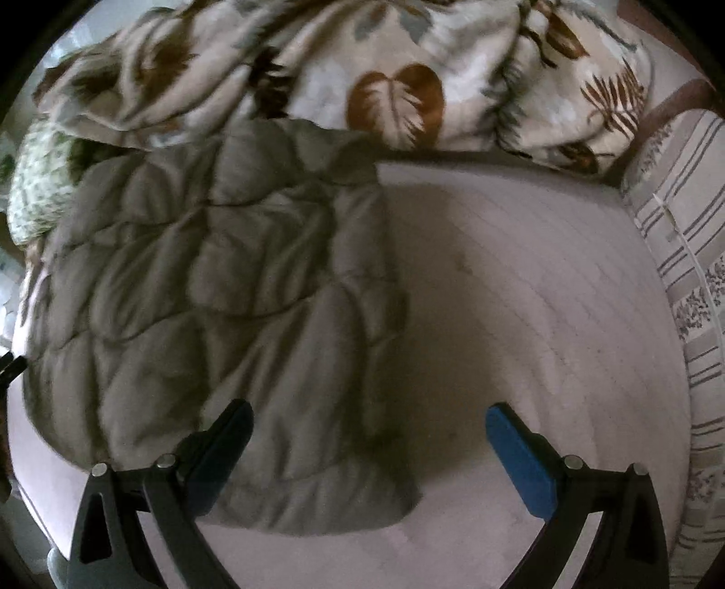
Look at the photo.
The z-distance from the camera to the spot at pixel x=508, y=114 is 0.189m.
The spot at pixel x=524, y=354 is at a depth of 0.204m.
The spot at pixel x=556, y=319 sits 0.215m from the camera.
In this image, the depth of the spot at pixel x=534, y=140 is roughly 0.203m.
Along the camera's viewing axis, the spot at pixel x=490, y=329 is 0.215m out.
